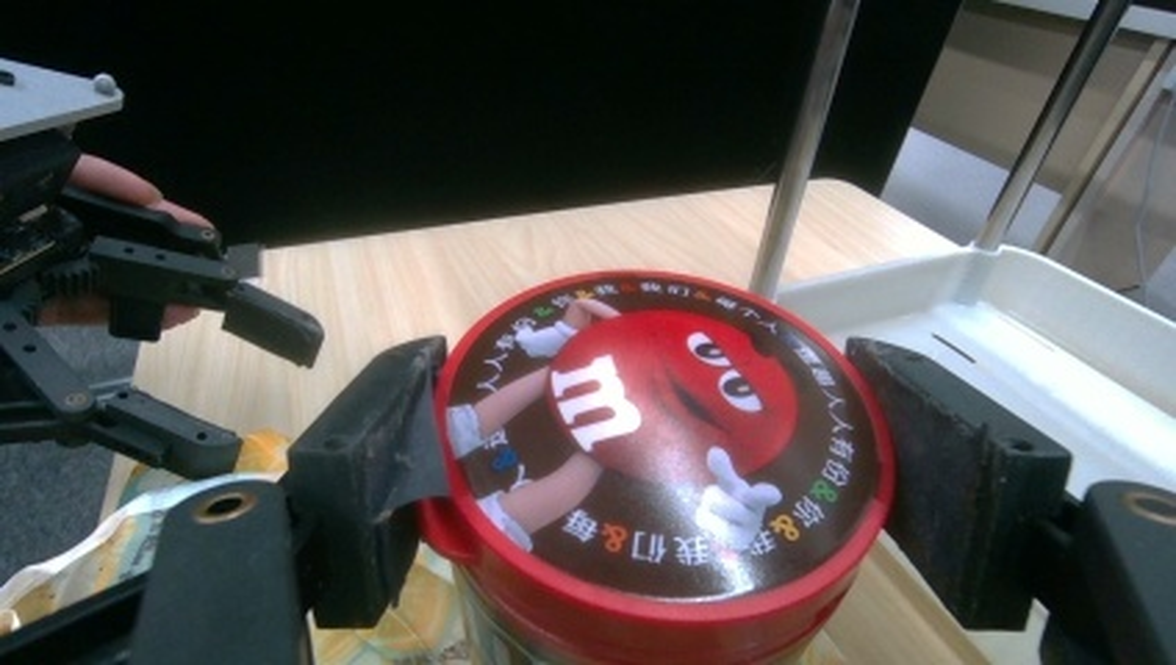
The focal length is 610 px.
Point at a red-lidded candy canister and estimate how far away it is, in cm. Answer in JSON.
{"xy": [655, 527], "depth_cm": 6.9}
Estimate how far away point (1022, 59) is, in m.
1.205
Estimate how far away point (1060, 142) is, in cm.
119.5
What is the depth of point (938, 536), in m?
0.075
